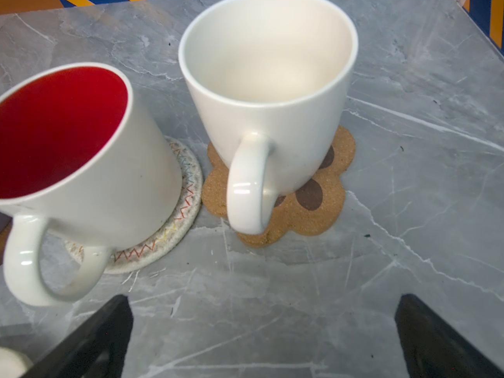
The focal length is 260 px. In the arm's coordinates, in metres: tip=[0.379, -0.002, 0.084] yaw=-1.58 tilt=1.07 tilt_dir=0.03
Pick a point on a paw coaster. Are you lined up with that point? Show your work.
Paw coaster: at (307, 207)
Spot straight below the gripper: (273, 324)
Error right in the picture ≈ 0.025 m
Error up in the picture ≈ 0.067 m
Picture right, in the arm's axes = (cos(yaw), sin(yaw)) = (cos(-1.58), sin(-1.58)) = (-0.009, -1.000)
Picture up, in the arm's axes = (-sin(yaw), cos(yaw)) = (1.000, -0.009)
Move = error right · picture right + error up · picture up = 0.025 · (-0.009, -1.000) + 0.067 · (1.000, -0.009) = (0.067, -0.026) m
Goal = tip + move = (0.379, -0.002) + (0.067, -0.026) = (0.446, -0.028) m
Distance to move = √(0.067² + (-0.026)²) = 0.072 m
Lined up (within 0.02 m)? 0.072 ≥ 0.02, so no
